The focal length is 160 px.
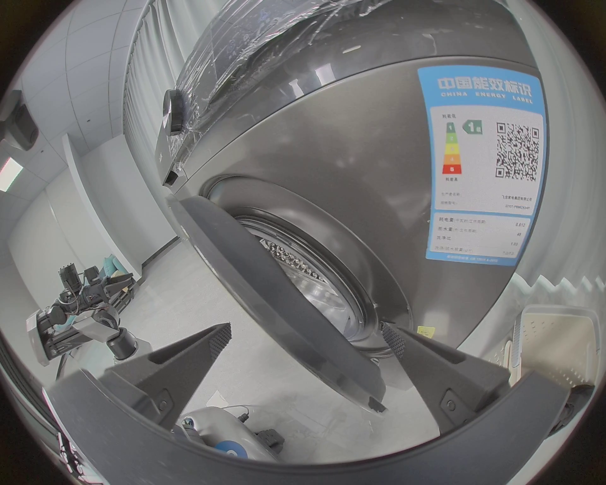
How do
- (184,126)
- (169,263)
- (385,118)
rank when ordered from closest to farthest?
(385,118), (184,126), (169,263)

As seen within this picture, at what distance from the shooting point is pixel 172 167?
225mm

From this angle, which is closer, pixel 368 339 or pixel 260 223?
pixel 260 223

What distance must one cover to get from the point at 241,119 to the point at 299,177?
65 millimetres

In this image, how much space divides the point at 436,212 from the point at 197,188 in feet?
0.962

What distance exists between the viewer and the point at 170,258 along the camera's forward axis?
7.775 ft

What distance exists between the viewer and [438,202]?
7.1 cm

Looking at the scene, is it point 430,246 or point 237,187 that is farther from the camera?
point 237,187

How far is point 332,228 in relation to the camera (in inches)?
5.16

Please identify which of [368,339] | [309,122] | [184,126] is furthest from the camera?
[368,339]

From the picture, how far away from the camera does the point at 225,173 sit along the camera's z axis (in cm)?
16.1

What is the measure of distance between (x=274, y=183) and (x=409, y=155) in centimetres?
10.1

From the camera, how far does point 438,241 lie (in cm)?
8.2

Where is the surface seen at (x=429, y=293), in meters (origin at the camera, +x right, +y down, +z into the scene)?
(0.101, 0.041, 0.108)

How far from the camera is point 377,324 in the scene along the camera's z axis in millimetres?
192

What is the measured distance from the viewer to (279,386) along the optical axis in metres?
0.512

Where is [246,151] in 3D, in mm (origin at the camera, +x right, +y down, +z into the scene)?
(-48, -76, 123)

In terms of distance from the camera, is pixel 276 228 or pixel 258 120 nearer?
pixel 258 120

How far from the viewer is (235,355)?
679mm

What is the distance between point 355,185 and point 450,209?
0.184 feet

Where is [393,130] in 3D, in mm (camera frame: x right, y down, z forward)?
(43, -54, 63)

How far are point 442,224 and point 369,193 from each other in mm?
47

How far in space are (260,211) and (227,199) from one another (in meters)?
0.062
